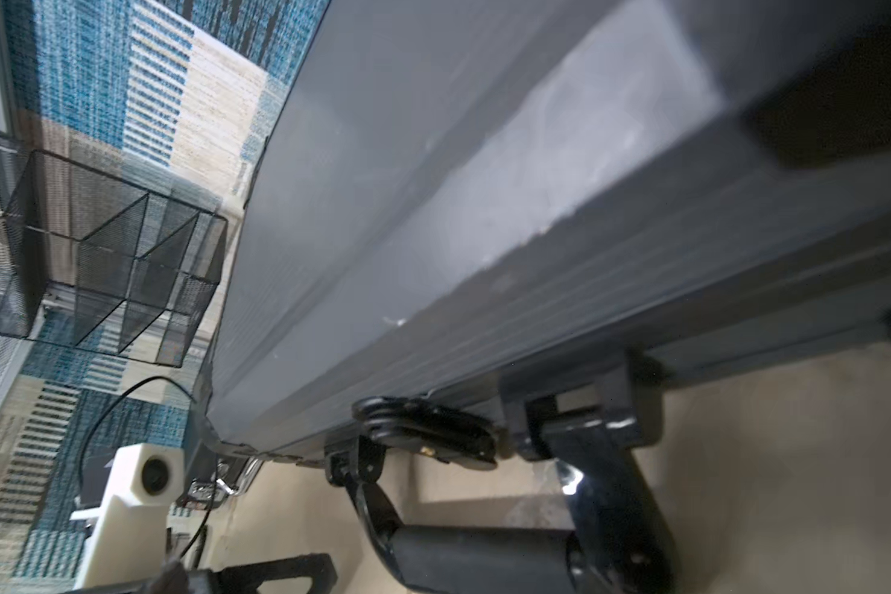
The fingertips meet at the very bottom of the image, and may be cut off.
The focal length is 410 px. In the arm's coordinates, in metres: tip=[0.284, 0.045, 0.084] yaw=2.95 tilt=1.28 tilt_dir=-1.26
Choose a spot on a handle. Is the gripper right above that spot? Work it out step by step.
Handle: at (476, 558)
Spot straight below the gripper: (536, 592)
Gap right in the image ~ -0.020 m
Gap up in the image ~ 0.010 m
Image right, in the arm's axes = (cos(yaw), sin(yaw)) = (cos(2.95), sin(2.95)) = (-0.982, 0.190)
Image up, in the arm's axes = (-sin(yaw), cos(yaw)) = (-0.190, -0.982)
Move = gap right * image right + gap up * image up = -0.020 * (-0.982, 0.190) + 0.010 * (-0.190, -0.982) = (0.018, -0.014) m
Target = tip + move = (0.284, 0.045) + (0.018, -0.014) = (0.302, 0.031) m
Length of the move = sqrt(0.018**2 + (-0.014)**2) = 0.023 m
Lined up (within 0.02 m)? 0.023 >= 0.02, so no
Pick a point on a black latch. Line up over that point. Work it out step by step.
Black latch: at (426, 434)
Spot straight below the gripper: (536, 592)
Gap right in the image ~ -0.008 m
Gap up in the image ~ 0.040 m
Image right, in the arm's axes = (cos(yaw), sin(yaw)) = (cos(2.95), sin(2.95)) = (-0.982, 0.190)
Image up, in the arm's axes = (-sin(yaw), cos(yaw)) = (-0.190, -0.982)
Move = gap right * image right + gap up * image up = -0.008 * (-0.982, 0.190) + 0.040 * (-0.190, -0.982) = (0.000, -0.041) m
Target = tip + move = (0.284, 0.045) + (0.000, -0.041) = (0.284, 0.004) m
Length of the move = sqrt(0.000**2 + (-0.041)**2) = 0.041 m
Lined up to begin with (within 0.02 m)? 0.041 >= 0.02, so no
